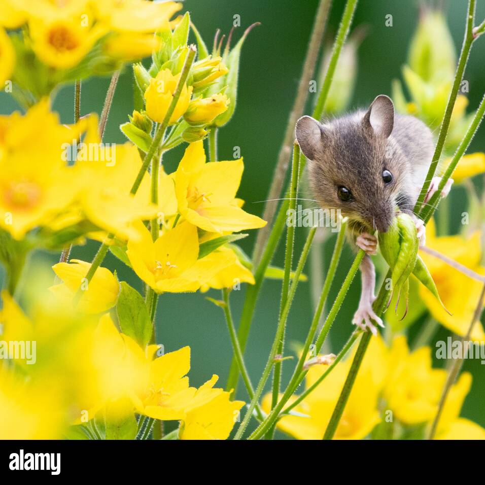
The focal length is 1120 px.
### Tell me which of the hairy stem at column 277, row 334 and the mouse at column 368, row 177 is more distant from the lens.
the mouse

### What does the flower bud at column 432, row 48 measure across?
15 millimeters

### how long is the flower bud at column 432, row 48
23 millimeters

### Jaw opening for the yellow flower at column 328, row 396?
30 millimeters

### How wide does the hairy stem at column 277, row 334 measure?
2 millimeters

### For the flower bud at column 432, row 48 and the green stem at column 287, row 274, which is farther from the camera?
the flower bud

### How far are the green stem at column 287, row 274 and the green leaf at column 230, row 80 from each other?
50 millimeters

